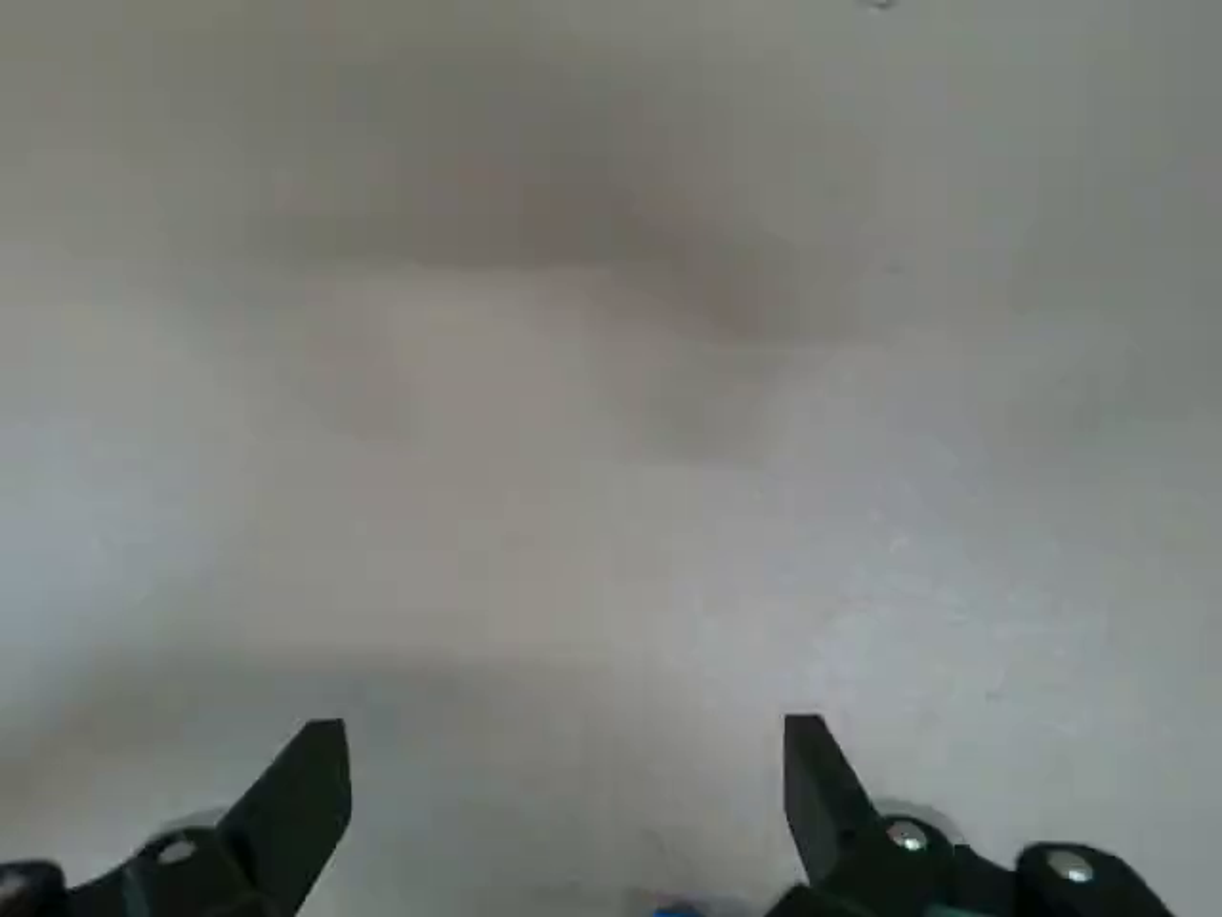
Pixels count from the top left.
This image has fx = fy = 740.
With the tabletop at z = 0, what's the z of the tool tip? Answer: 2.4 inches
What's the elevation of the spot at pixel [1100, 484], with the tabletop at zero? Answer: 0.0 inches
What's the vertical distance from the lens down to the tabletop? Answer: 7.4 inches
